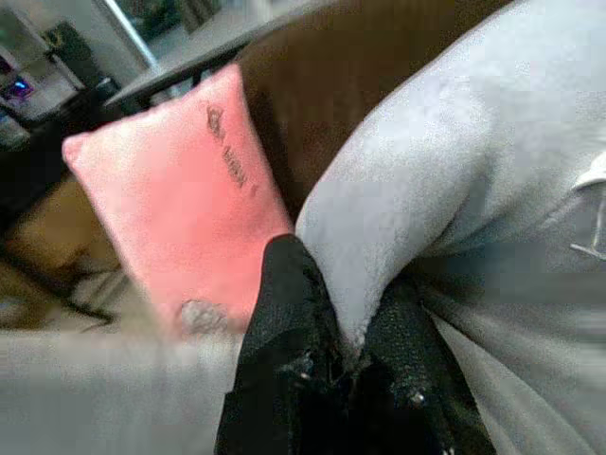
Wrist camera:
The spot at pixel <311, 44> has a depth from the camera of 51.7 cm.
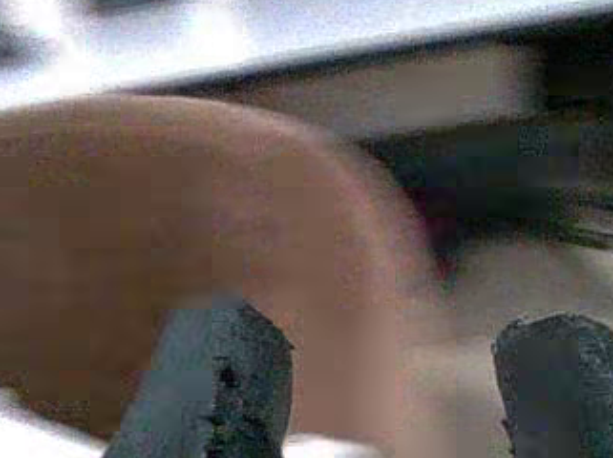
The spot at pixel <31, 436> has a depth from the camera of 56.0 cm.
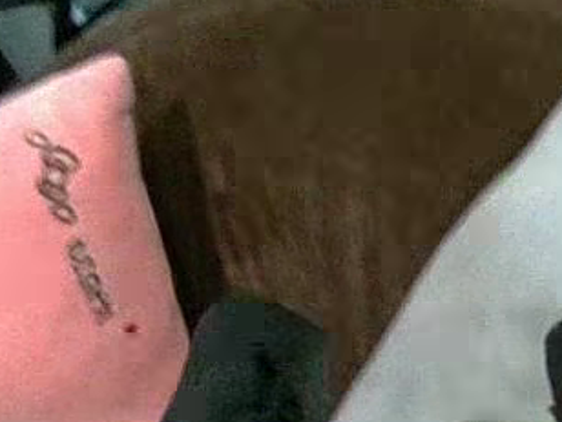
The spot at pixel <285, 205> has a depth from the camera of 49.1 cm.
